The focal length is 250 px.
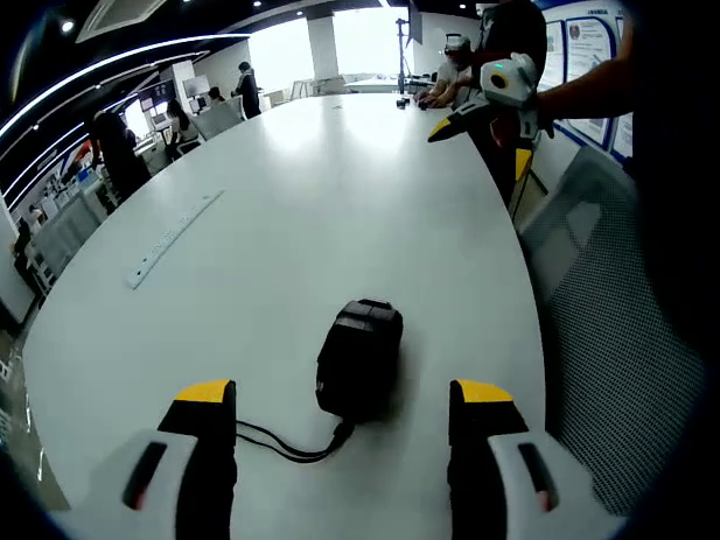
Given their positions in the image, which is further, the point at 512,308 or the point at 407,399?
the point at 512,308

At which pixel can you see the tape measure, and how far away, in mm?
[361,356], 135 mm

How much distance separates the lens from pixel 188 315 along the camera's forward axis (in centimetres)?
24.9

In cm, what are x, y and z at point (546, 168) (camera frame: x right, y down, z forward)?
(171.8, -92.7, 163.4)

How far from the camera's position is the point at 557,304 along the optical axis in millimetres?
233

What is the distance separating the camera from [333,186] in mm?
435

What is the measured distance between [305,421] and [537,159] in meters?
2.699

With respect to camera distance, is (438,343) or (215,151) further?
(215,151)

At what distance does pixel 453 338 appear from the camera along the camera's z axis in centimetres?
21.9

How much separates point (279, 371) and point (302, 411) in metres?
0.045

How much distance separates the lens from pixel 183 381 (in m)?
0.190

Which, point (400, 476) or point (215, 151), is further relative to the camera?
point (215, 151)

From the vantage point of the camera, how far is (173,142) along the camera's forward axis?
2.029 m

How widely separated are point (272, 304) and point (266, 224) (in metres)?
0.161

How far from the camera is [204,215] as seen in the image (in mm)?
407

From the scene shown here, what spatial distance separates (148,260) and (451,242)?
50.7 centimetres

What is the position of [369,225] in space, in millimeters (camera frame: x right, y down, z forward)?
(13, -63, 344)

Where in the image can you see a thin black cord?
[281, 443]

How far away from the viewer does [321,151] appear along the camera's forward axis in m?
0.578
